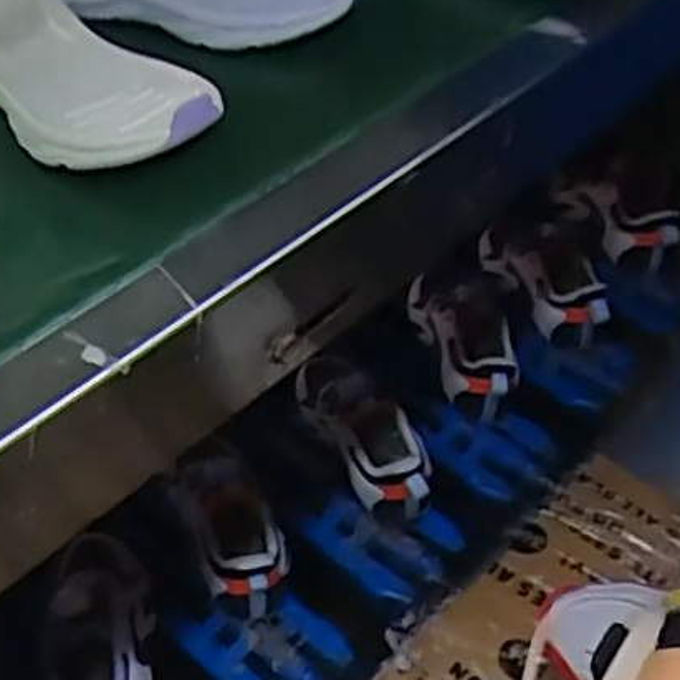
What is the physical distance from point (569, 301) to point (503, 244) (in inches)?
4.02

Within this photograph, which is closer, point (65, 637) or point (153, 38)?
point (153, 38)

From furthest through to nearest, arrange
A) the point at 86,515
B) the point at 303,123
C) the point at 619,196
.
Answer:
1. the point at 619,196
2. the point at 86,515
3. the point at 303,123

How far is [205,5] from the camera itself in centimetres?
51.7

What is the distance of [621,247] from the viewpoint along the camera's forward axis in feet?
3.036

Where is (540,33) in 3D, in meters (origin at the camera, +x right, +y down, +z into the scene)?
(0.106, -0.162, 0.544)

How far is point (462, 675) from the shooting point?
67.7 cm

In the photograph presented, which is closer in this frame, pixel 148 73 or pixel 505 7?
pixel 148 73

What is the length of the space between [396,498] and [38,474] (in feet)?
0.892

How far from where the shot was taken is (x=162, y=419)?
2.638 ft

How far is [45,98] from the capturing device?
0.475 m

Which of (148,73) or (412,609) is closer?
(148,73)

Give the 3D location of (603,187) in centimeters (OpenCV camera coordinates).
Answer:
(23.7, -13.6, 92.1)

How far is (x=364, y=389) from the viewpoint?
30.38 inches

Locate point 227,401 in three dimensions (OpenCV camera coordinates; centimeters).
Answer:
(-9.3, 5.1, 81.0)

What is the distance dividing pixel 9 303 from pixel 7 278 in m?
0.016

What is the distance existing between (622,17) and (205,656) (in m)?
0.513

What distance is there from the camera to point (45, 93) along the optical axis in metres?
0.478

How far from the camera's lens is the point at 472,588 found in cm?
72.5

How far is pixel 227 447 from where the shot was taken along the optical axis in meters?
0.792

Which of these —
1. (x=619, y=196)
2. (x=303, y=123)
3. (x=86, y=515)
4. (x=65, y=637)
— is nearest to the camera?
(x=303, y=123)

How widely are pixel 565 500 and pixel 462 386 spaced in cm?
13.3

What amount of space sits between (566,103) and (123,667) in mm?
464
